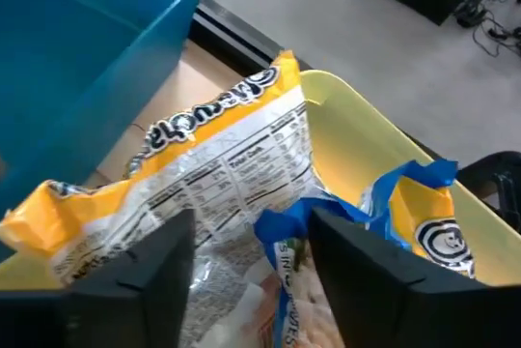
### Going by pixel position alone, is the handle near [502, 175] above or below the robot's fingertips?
above

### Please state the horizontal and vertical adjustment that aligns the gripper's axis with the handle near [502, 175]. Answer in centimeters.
right by 17.9 centimeters, then down by 2.3 centimeters

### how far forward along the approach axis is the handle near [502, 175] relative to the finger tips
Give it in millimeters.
about 106 millimeters

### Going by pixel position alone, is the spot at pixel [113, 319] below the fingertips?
yes

